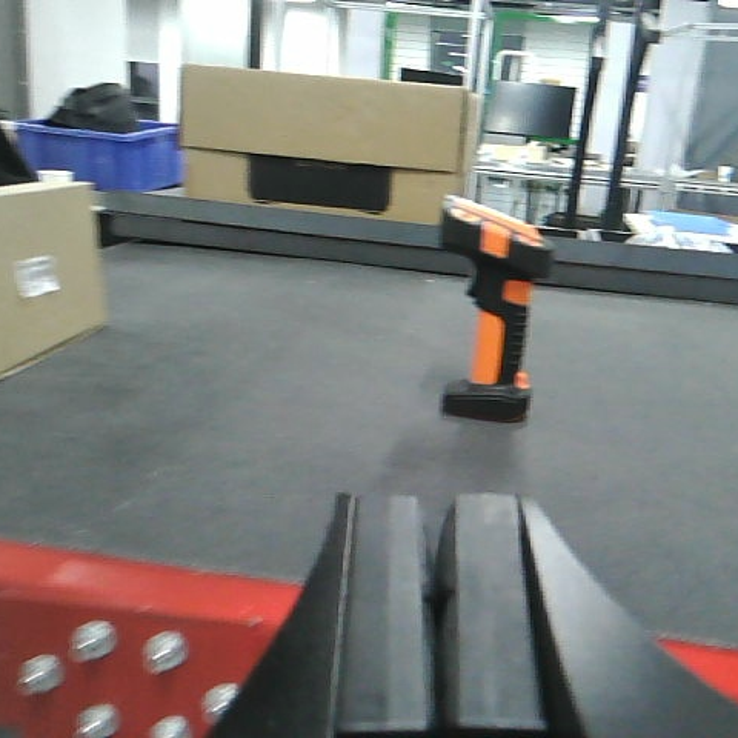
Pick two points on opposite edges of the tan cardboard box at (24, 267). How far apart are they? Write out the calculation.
Actual size ≈ 16.0 cm
Edge pixels: (24, 185), (24, 365)
Size in pixels = 365 − 185 = 180 px
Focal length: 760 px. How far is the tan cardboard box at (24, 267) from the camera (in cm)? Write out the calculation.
Distance = focal length × actual size / size in pixels = 760 × 16.0 / 180 = 67.6 cm
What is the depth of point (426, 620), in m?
0.089
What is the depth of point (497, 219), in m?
0.606
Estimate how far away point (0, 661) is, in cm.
39.3
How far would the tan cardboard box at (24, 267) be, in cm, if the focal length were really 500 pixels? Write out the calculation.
Distance = focal length × actual size / size in pixels = 500 × 16.0 / 180 = 44.4 cm
